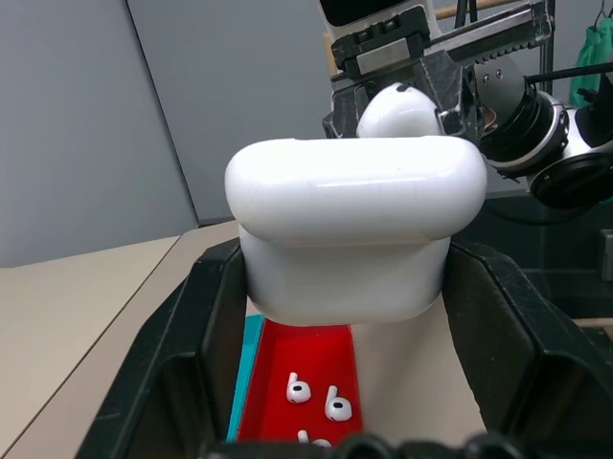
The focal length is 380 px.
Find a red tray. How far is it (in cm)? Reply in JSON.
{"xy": [318, 353], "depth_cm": 30.3}
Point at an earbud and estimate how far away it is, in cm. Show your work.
Pixel: (337, 405)
Endpoints: (326, 403), (350, 403)
Size in the image = 350 − 326 = 24 px
Actual size ≈ 1.6 cm
Distance = focal length × actual size / size in the image = 380 × 1.6 / 24 = 25.3 cm
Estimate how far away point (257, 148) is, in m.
0.074
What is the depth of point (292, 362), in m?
0.300
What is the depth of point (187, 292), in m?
0.071
